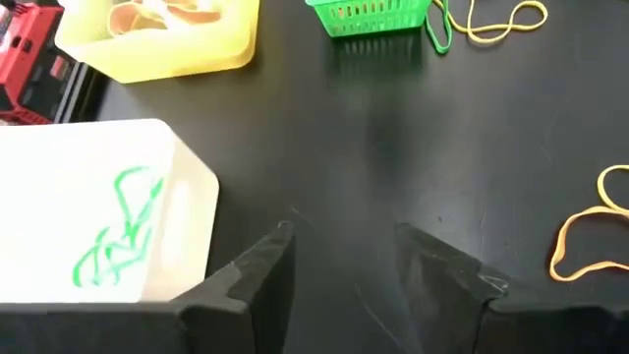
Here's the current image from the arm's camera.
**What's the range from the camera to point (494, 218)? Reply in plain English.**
The z-distance from the camera to point (494, 218) is 23.4 cm.

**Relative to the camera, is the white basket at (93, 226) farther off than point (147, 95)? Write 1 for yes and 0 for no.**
0

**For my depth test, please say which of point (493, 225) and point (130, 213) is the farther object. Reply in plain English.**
Of the two, point (493, 225) and point (130, 213), the farther is point (130, 213).

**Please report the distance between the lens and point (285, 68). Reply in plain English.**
The distance from the camera to point (285, 68) is 31.9 cm.

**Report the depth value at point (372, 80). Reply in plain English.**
Point (372, 80) sits 29.4 cm from the camera.

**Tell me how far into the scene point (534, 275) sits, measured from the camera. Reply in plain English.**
Relative to the camera, point (534, 275) sits at a depth of 21.8 cm.

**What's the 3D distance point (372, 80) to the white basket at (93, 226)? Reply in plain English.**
distance from point (372, 80) to the white basket at (93, 226) is roughly 29.3 cm

